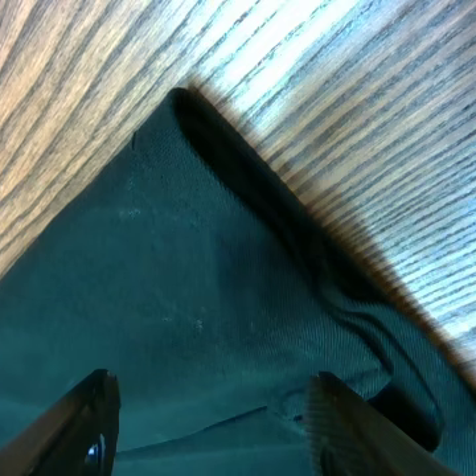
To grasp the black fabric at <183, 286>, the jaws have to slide left.
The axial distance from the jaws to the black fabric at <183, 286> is 0.065 meters.
